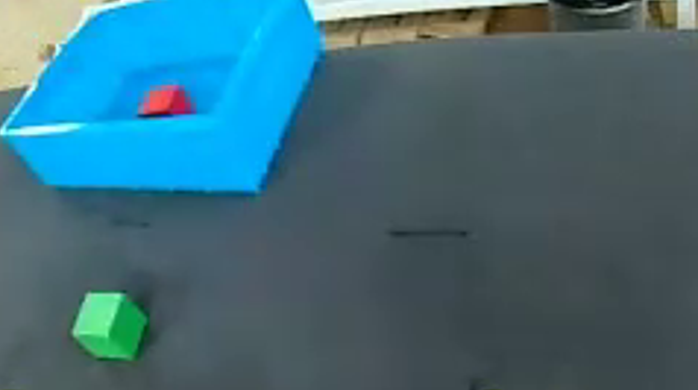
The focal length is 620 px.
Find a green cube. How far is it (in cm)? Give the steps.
Location: (112, 329)
Endpoints: (71, 326), (148, 326)
Span in pixels = 148 - 71 = 77 px
Physical span ~ 4.7 cm
Depth = focal length * physical span / span in pixels = 620 * 4.7 / 77 = 37.8 cm
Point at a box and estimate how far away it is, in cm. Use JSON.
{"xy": [230, 148], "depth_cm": 38.7}
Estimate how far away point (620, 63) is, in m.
0.368
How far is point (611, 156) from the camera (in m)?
0.323
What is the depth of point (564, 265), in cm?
29.3
